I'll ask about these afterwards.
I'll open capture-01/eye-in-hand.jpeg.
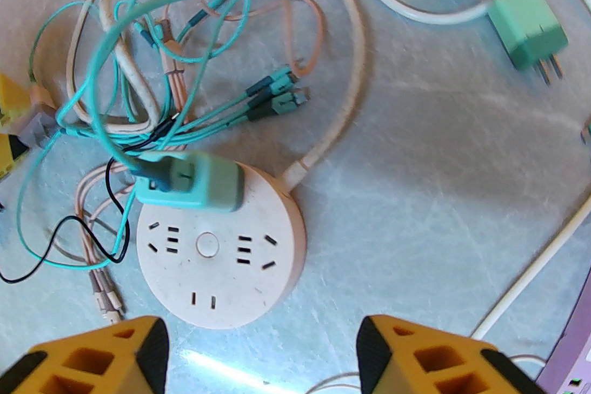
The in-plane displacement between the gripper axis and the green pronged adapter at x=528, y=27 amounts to 0.161 metres to the right and 0.075 metres up.
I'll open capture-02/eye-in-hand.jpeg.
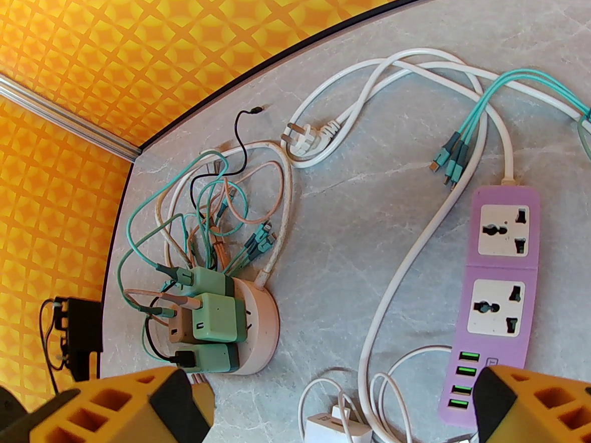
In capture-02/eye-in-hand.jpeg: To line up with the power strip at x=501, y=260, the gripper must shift right.
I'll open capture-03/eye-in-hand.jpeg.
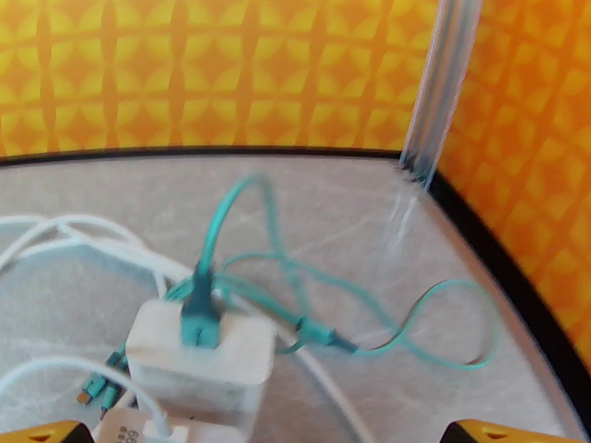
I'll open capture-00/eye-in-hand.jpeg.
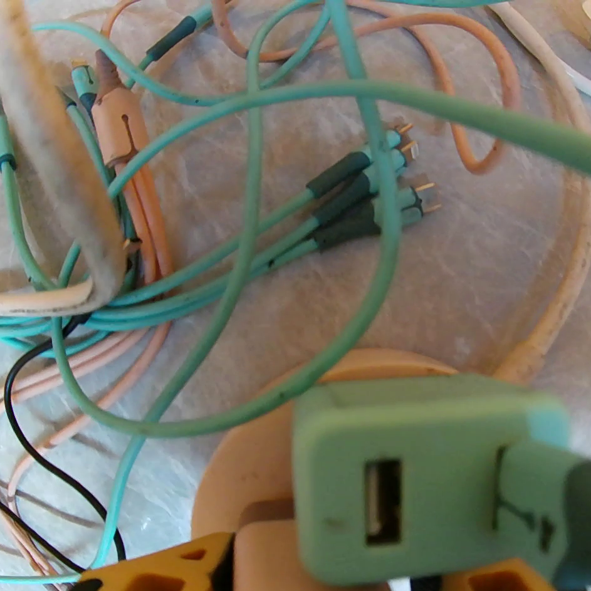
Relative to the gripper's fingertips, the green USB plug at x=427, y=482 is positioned 0.019 metres to the right, 0.042 metres up and 0.024 metres back.
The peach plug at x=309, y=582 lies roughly 0.035 metres from the fingertips.
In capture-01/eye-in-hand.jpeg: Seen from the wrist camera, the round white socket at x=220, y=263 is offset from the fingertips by 0.019 metres to the left.
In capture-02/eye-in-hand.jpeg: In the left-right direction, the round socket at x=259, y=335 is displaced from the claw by 0.059 metres to the left.
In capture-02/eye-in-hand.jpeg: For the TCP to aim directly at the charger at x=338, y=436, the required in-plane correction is 0.010 metres to the right and 0.153 metres down.
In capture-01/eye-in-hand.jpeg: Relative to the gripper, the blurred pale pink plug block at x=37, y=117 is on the left.
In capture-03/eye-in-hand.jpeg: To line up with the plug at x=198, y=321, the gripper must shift left.
